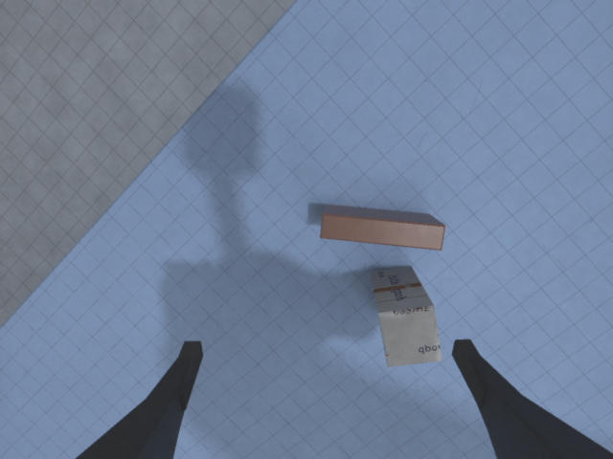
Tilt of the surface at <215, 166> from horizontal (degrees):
0 degrees
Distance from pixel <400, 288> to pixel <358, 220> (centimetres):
4.0 centimetres
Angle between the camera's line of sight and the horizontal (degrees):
77 degrees
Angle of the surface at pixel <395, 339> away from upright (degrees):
90 degrees
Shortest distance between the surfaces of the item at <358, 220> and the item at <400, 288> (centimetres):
1.9 centimetres
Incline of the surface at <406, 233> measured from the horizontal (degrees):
0 degrees
